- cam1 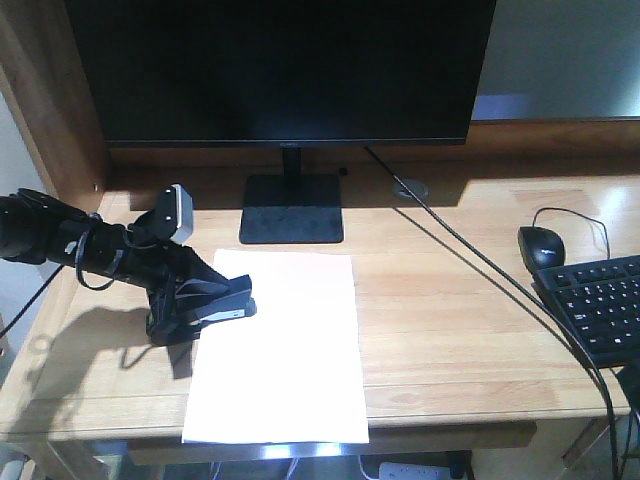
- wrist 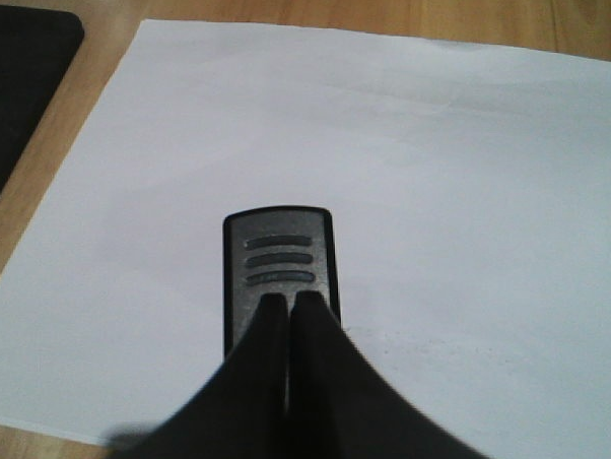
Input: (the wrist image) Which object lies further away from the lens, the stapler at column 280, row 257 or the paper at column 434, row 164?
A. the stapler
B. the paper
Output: B
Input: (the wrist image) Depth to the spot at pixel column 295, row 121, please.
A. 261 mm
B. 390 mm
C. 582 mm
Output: A
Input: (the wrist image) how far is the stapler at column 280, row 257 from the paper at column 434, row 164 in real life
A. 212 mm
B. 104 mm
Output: B
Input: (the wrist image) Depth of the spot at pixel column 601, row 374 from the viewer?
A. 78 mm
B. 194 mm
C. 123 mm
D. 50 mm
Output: B
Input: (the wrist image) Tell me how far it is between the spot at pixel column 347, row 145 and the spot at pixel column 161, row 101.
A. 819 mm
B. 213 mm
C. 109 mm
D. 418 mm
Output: C
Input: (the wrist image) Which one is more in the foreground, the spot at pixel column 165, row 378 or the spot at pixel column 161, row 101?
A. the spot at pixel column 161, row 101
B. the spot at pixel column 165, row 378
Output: B
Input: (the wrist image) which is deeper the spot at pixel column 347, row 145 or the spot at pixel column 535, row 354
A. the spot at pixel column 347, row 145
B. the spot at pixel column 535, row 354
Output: A
